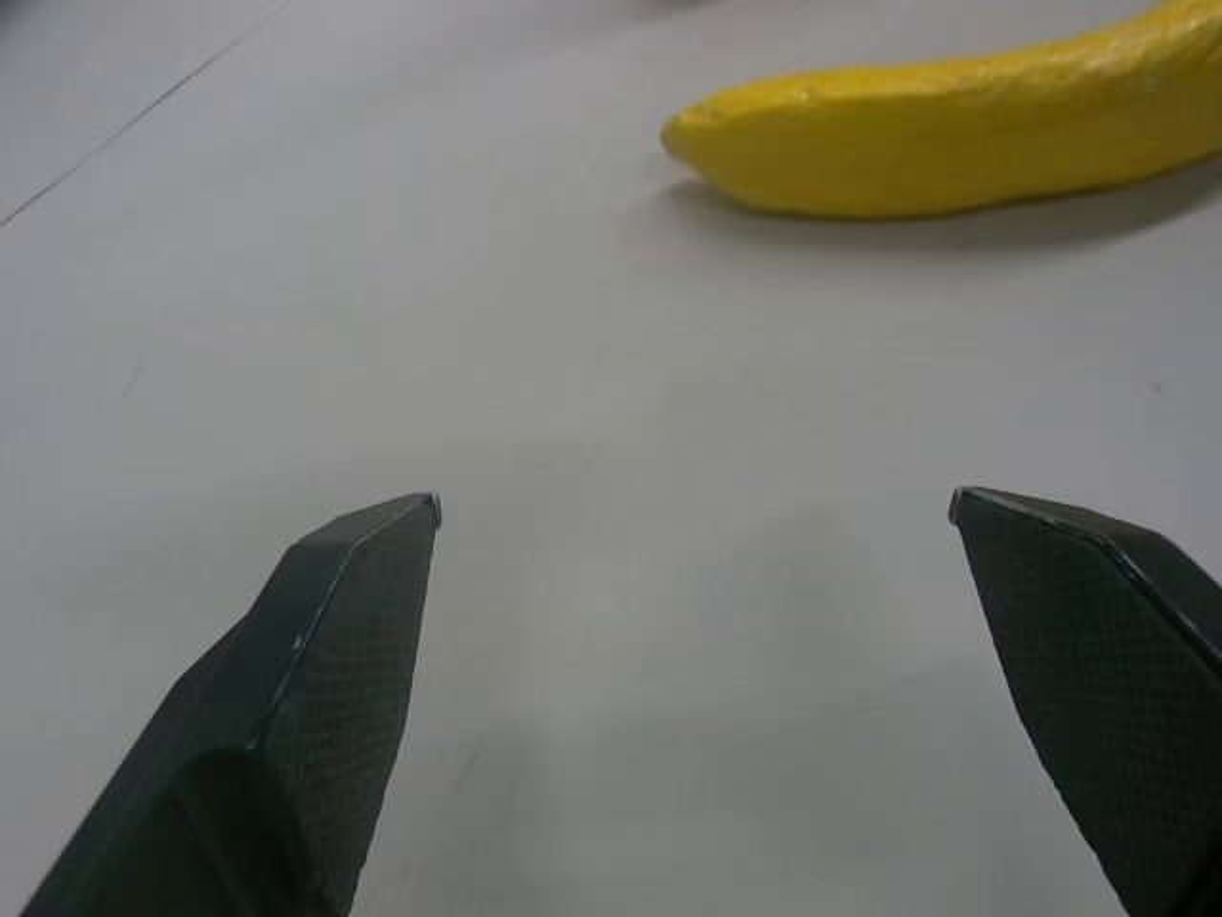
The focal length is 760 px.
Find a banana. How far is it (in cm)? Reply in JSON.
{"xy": [1117, 104], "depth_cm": 13.8}
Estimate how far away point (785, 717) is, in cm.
10.7
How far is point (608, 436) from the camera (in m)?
0.151
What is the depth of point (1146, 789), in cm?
6.5
